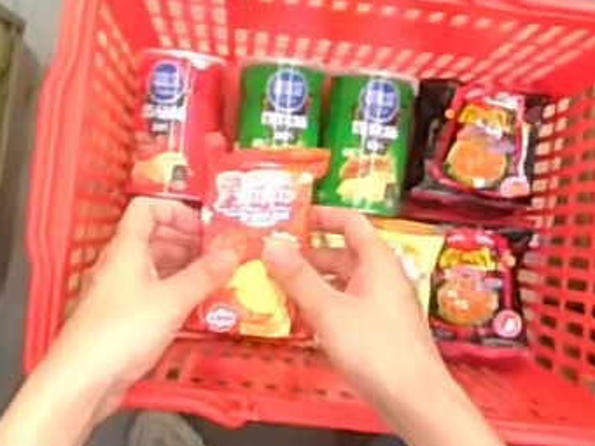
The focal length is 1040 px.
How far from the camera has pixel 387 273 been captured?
599 mm

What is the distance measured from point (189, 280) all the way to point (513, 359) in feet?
1.135

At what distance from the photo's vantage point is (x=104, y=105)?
2.632 ft

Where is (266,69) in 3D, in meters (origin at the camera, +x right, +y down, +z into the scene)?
(-0.024, -0.120, 0.809)

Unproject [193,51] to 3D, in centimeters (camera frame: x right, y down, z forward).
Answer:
(-8.3, -13.7, 83.0)

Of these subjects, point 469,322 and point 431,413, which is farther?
point 469,322

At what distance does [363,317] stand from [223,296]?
3.62 inches

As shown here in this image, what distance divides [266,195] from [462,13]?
19.5 cm

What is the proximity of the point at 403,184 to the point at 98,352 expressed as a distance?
14.97 inches

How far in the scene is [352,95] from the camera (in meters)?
0.815

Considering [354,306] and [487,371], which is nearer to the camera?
[354,306]

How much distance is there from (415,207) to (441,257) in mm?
46

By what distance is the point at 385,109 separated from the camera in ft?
2.661

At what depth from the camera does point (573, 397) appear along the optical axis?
31.30 inches

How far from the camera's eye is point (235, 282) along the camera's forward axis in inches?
24.74

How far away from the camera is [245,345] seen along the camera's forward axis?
82.0 centimetres

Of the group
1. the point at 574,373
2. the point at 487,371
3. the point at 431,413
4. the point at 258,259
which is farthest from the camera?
the point at 487,371

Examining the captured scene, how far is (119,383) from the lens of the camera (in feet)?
1.830

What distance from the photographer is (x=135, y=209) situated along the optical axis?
2.046ft

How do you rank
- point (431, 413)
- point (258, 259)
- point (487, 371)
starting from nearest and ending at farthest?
point (431, 413) → point (258, 259) → point (487, 371)

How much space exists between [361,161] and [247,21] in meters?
0.144

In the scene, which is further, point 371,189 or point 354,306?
point 371,189

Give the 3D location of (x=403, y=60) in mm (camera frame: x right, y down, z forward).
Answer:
(84, -129, 829)
